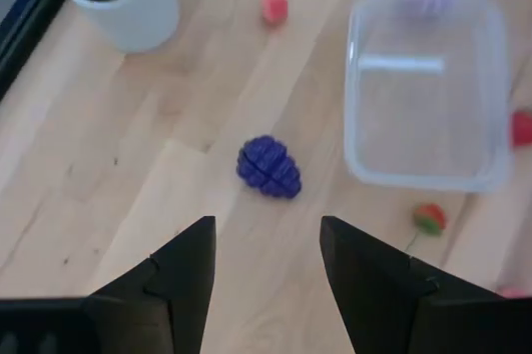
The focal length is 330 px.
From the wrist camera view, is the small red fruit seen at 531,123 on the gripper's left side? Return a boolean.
False

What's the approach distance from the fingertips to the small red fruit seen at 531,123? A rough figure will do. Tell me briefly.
171 mm forward.

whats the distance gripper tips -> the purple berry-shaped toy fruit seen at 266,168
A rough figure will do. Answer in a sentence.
I'd put it at 166 mm.

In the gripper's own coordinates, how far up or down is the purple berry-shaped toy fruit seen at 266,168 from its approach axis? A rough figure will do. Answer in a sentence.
You'd move 31 mm down.

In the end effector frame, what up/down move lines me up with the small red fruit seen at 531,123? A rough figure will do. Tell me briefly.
Estimate: 6 mm up.

